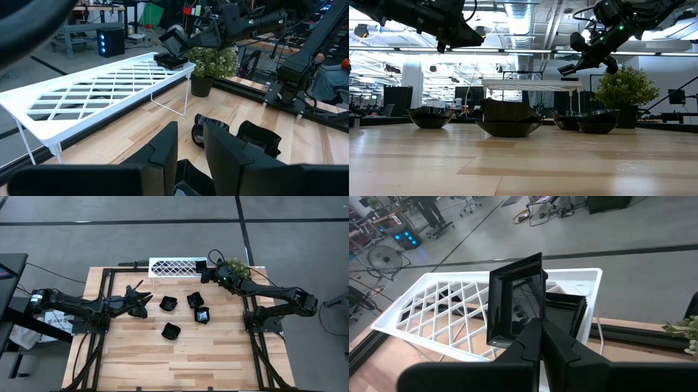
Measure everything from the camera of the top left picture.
Q: Please state the horizontal and vertical adjustment that aligns the gripper's axis with the black plate at pixel <172, 60>. (in mm) Reply in plain English.
A: Move 19 millimeters to the left and 2 millimeters up to align with the black plate at pixel <172, 60>.
Q: Measure how far the plant at pixel <214, 61> is from the gripper's fingertips. (in mm) Reply in plain English.
A: Estimated at 421 millimeters.
Q: Give me the fingertip distance to the rack at pixel <98, 89>. (in mm) Reply in plain English.
A: Roughly 236 millimeters.
Q: What distance along the pointing axis separates the jaws from the black plate at pixel <172, 60> in mm? Reply in plain English.
A: Approximately 310 millimeters.
